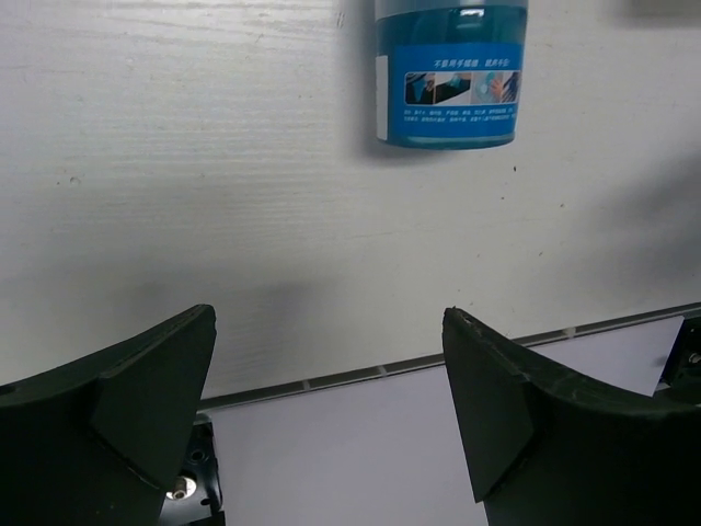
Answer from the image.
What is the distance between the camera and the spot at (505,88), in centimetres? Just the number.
17.4
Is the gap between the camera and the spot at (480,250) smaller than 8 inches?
Nope.
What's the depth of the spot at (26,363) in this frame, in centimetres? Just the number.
21.7
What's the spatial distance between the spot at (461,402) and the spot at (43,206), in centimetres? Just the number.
19.6
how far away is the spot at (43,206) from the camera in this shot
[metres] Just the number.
0.193
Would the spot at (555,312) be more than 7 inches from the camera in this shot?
Yep.
